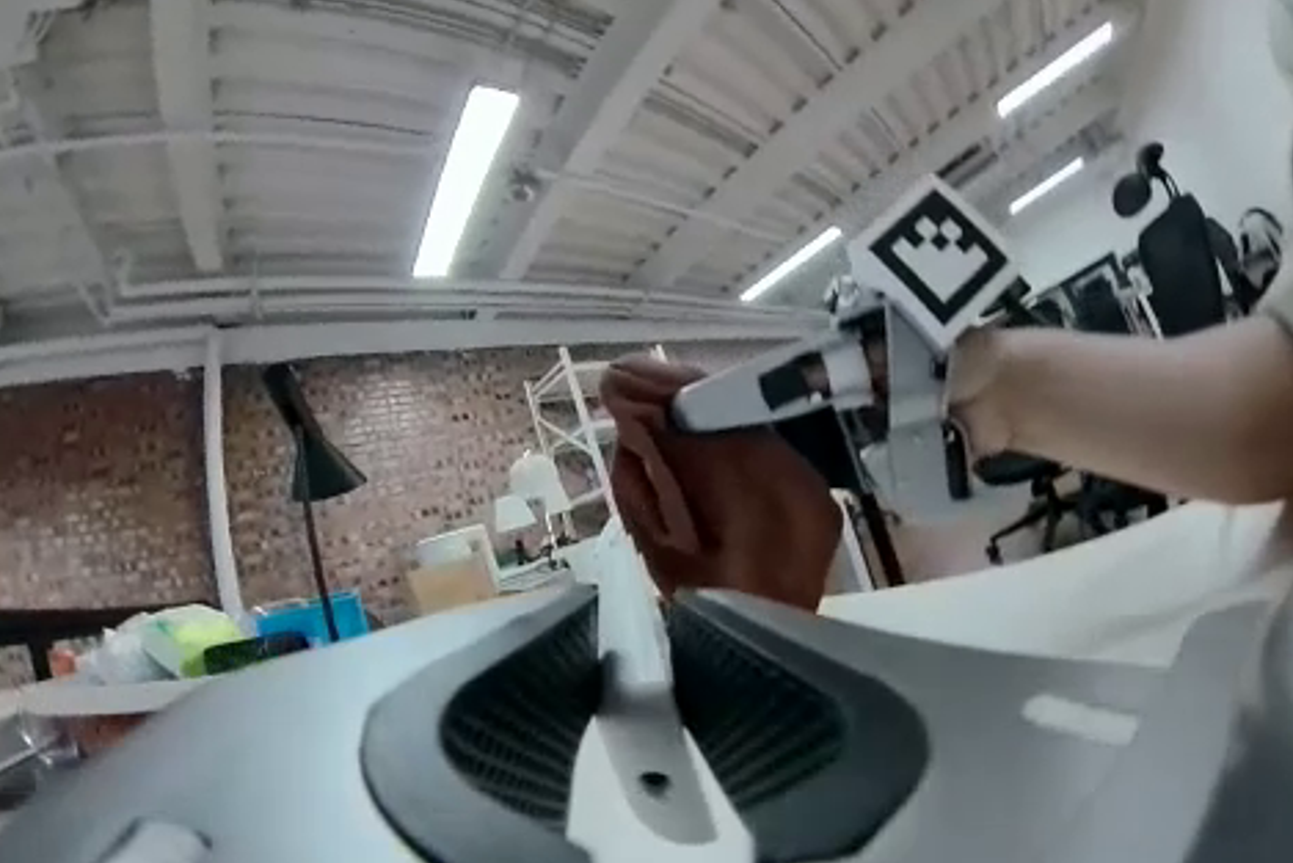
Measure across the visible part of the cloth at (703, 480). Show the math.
Actual span ≈ 11.5 cm
Opposite edges: (611, 473), (828, 491)
Span in the image = sqrt((828 - 611)^2 + (491 - 473)^2) = 218 px
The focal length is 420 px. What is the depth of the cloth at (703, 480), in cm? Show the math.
Distance from the camera = focal length * actual span / span in the image = 420 * 11.5 / 218 = 22.2 cm
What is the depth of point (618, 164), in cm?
265.3
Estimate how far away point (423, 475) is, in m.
2.533
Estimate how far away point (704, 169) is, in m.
2.975
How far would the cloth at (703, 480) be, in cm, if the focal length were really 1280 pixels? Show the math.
Distance from the camera = focal length * actual span / span in the image = 1280 * 11.5 / 218 = 67.5 cm
